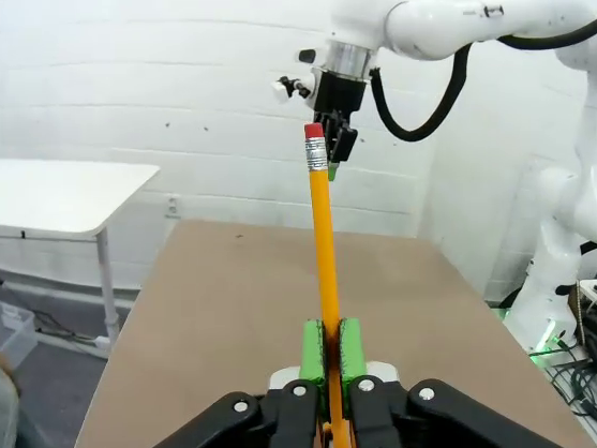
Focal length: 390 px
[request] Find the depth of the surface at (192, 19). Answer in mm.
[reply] 1486
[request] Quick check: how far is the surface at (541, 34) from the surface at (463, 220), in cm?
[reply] 154.2
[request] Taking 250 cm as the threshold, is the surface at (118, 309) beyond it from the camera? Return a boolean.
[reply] False
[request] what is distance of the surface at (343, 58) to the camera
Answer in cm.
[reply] 55.2
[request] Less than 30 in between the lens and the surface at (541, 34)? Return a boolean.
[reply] True
